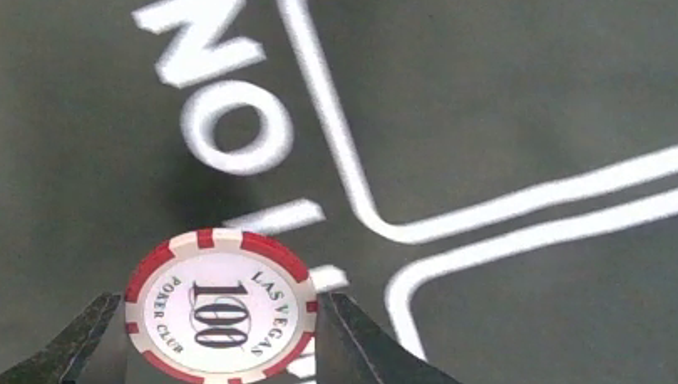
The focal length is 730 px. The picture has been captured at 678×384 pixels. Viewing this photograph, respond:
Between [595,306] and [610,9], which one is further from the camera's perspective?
[595,306]

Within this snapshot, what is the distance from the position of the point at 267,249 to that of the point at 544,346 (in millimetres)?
89

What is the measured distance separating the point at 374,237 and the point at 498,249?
0.03 meters

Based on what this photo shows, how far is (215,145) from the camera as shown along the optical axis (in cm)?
16.9

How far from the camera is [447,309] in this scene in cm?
18.7

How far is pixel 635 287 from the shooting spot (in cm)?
18.4

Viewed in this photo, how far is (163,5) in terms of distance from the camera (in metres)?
0.16

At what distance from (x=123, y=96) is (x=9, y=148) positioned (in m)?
0.03

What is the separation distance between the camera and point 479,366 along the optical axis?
194 millimetres

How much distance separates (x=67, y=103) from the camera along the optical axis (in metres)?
0.16

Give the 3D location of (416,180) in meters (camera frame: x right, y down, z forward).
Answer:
(0.017, -0.003, 0.173)

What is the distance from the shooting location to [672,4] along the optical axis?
15.8 centimetres

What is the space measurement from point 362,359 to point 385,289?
0.266 ft

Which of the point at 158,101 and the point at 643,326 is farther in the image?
the point at 643,326

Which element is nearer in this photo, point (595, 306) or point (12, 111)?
point (12, 111)

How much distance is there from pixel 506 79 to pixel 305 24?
45mm

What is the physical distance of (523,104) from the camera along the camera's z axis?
6.53 inches

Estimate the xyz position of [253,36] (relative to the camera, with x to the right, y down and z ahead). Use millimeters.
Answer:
(-19, -34, 159)

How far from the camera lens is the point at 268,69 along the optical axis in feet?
0.53

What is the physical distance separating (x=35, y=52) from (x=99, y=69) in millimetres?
15

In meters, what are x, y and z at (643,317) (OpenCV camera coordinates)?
(0.073, 0.031, 0.188)
